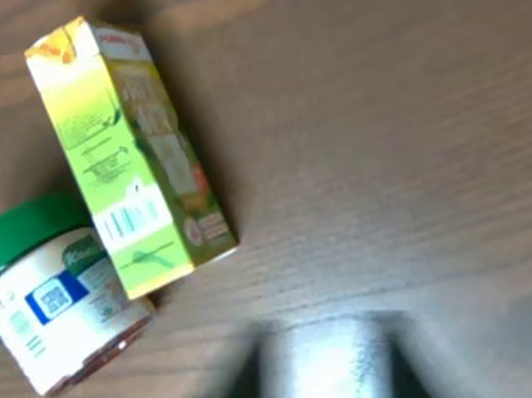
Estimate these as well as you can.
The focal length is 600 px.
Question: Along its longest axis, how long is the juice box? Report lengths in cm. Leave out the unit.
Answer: 13.0

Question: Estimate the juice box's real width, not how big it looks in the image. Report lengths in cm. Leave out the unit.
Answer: 5.5

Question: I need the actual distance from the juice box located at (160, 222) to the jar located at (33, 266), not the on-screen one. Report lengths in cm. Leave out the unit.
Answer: 6.6

